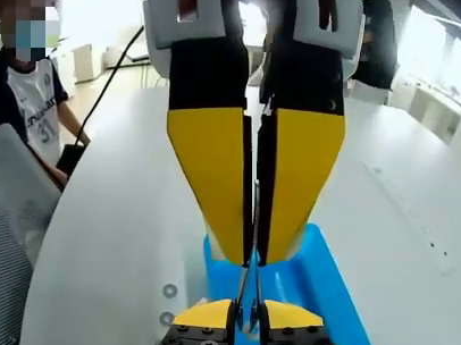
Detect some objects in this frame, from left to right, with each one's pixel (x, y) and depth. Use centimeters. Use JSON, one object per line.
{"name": "metal washer", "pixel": [169, 291], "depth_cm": 22.7}
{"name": "white power strip", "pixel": [437, 247], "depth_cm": 30.9}

